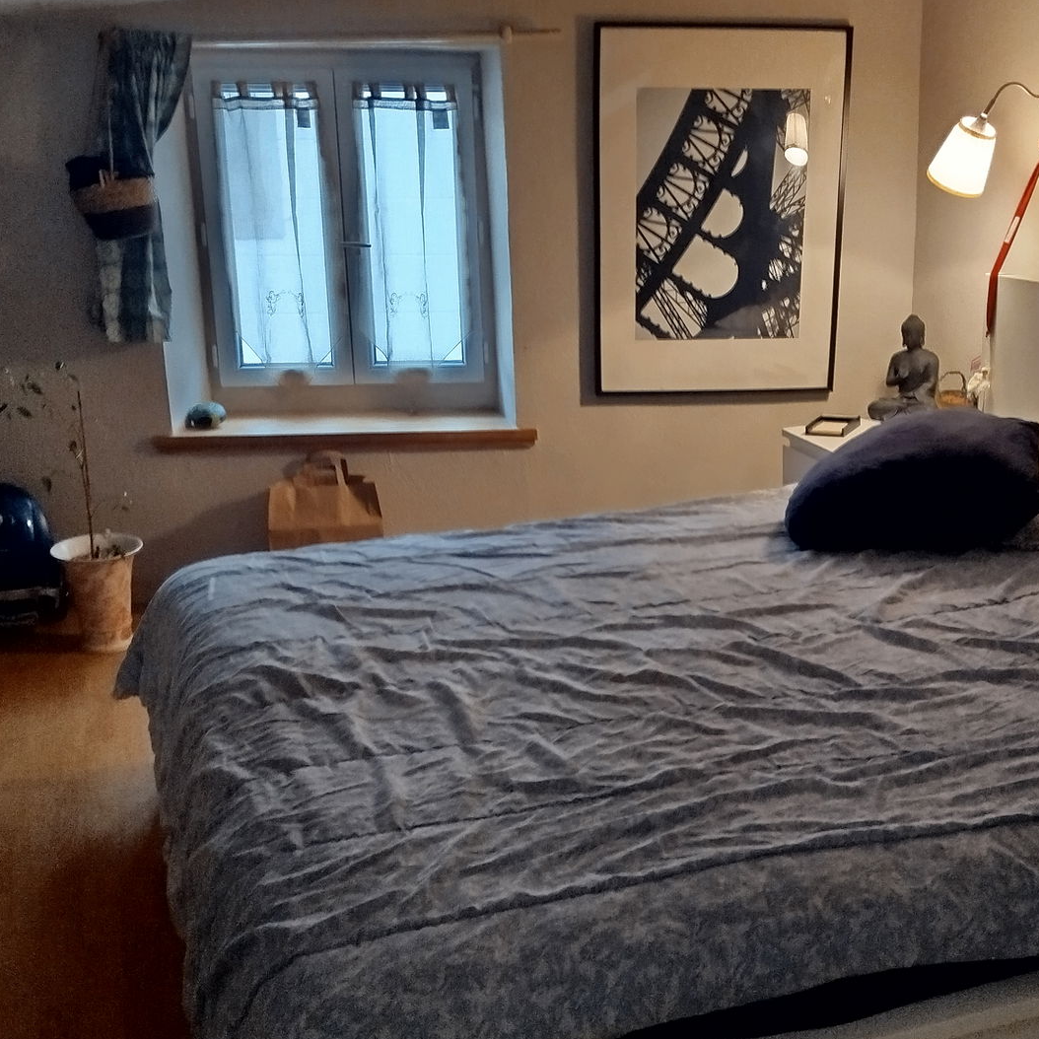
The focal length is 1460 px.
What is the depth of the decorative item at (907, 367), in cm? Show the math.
Opposite edges: (917, 316), (876, 419)
Real span ≈ 31.2 cm
Span in pixels = √((917 - 876)² + (419 - 316)²) = 111 px
Distance from the camera = focal length · real span / span in pixels = 1460 · 31.2 / 111 = 410.4 cm
